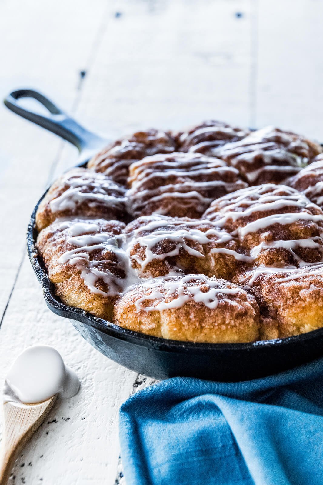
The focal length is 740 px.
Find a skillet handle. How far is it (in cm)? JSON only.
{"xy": [53, 120], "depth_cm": 61.6}
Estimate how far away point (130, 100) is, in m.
0.836
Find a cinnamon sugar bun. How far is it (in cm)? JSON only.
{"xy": [190, 309], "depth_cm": 41.7}
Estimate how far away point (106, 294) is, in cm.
43.8
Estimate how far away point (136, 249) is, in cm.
45.9
